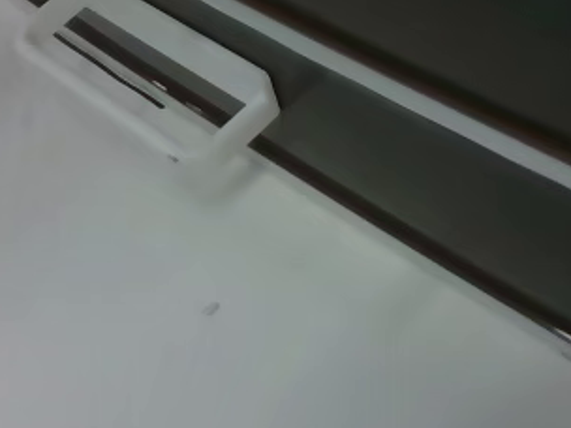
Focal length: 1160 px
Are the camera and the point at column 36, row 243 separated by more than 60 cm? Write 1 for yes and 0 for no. 0
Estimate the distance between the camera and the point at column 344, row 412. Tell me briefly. 35.6 cm.
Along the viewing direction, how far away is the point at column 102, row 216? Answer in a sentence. I'd estimate 40.7 cm.
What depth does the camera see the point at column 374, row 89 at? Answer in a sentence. The depth is 30.0 cm.
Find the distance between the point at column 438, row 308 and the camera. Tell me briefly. Close to 36.5 cm.
